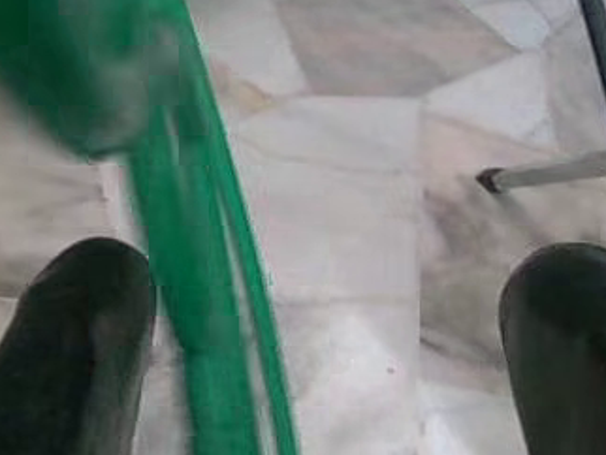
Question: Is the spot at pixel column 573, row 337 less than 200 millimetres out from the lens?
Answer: Yes.

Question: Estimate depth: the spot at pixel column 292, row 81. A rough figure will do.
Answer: 1026 millimetres.

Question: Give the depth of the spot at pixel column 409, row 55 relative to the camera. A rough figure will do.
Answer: 1035 millimetres.

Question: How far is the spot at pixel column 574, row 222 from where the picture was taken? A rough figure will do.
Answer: 901 millimetres.

